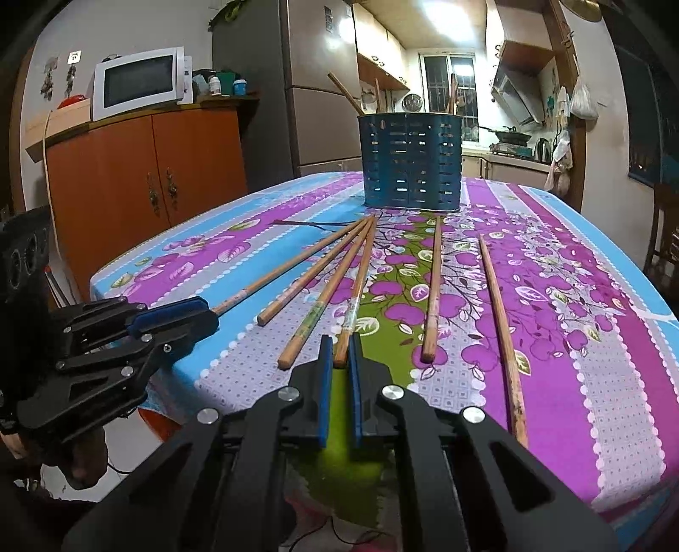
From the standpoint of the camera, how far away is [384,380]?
8.7cm

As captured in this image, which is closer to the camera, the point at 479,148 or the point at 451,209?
the point at 451,209

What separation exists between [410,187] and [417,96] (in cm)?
345.0

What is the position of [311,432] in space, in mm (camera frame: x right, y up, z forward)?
(-8, -43, 65)

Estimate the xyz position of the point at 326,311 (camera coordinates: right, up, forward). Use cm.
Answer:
(-0.9, -1.9, 16.2)

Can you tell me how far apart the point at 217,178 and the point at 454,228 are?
95.2cm

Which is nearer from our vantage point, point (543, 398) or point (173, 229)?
point (543, 398)

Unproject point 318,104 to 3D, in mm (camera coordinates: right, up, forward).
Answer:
(-95, 763, 937)

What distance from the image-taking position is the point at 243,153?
1.091 metres

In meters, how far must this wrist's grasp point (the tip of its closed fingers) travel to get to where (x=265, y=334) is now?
0.049

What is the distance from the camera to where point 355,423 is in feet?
0.233

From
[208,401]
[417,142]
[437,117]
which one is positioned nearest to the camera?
[208,401]

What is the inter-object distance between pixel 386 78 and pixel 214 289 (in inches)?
121.06

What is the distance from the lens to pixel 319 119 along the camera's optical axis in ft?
3.185

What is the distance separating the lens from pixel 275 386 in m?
0.113

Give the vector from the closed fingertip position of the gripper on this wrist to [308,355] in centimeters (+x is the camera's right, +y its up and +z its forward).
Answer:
(-1.8, -0.2, 0.0)

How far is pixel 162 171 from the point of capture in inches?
27.02

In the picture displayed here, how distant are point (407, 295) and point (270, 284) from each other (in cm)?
10.3

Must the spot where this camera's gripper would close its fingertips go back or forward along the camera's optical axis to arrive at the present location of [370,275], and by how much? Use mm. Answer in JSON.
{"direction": "forward", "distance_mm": 68}

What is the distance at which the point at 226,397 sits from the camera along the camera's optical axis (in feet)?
0.350

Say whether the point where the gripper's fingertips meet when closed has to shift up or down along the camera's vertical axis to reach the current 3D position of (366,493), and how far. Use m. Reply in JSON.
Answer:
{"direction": "down", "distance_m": 0.042}

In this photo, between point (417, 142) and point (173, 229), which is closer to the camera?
point (417, 142)

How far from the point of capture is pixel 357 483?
0.074 m

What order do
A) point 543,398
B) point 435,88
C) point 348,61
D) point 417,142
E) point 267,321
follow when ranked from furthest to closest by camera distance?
1. point 435,88
2. point 348,61
3. point 417,142
4. point 267,321
5. point 543,398

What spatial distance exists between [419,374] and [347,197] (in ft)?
1.252

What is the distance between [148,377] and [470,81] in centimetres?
402.5

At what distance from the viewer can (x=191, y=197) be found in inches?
32.45
